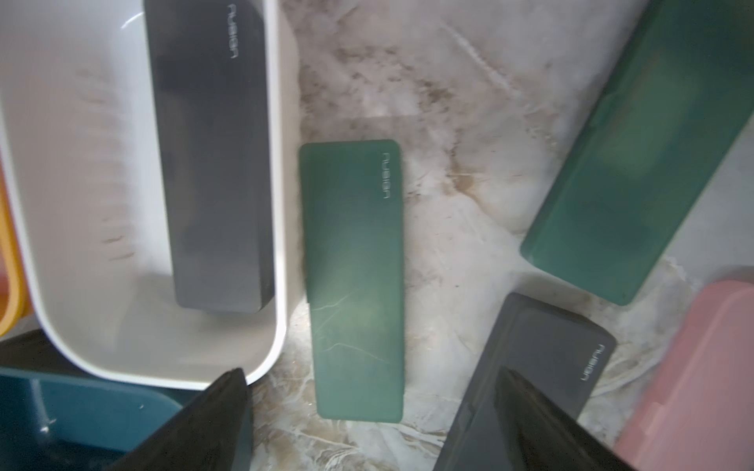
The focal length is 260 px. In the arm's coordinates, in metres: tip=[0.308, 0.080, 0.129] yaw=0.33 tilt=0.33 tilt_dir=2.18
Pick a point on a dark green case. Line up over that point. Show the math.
Dark green case: at (352, 277)
Where the gripper would land: (385, 291)
Gap right in the picture ≈ -0.024 m
Gap up in the picture ≈ 0.009 m
Picture right, in the arm's axes = (cos(yaw), sin(yaw)) = (cos(0.33), sin(0.33)) = (0.946, 0.324)
Picture up, in the arm's axes = (-sin(yaw), cos(yaw)) = (-0.324, 0.946)
Move = gap right × picture right + gap up × picture up = -0.024 × (0.946, 0.324) + 0.009 × (-0.324, 0.946) = (-0.026, 0.001) m
New position = tip + move = (0.308, 0.080) + (-0.026, 0.001) = (0.282, 0.081) m
Length of the move = √((-0.026)² + 0.001²) = 0.026 m
Lined up before the move (within 0.02 m)? 0.026 ≥ 0.02, so no
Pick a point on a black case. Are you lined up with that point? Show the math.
Black case: at (542, 354)
Where the gripper would land: (385, 291)
Gap right in the picture ≈ 0.110 m
Gap up in the picture ≈ -0.040 m
Picture right, in the arm's axes = (cos(yaw), sin(yaw)) = (cos(0.33), sin(0.33)) = (0.946, 0.324)
Picture up, in the arm's axes = (-sin(yaw), cos(yaw)) = (-0.324, 0.946)
Move = gap right × picture right + gap up × picture up = 0.110 × (0.946, 0.324) + (-0.040) × (-0.324, 0.946) = (0.117, -0.002) m
New position = tip + move = (0.308, 0.080) + (0.117, -0.002) = (0.425, 0.078) m
Length of the move = √(0.117² + (-0.002)²) = 0.117 m
Lined up (within 0.02 m)? 0.117 ≥ 0.02, so no
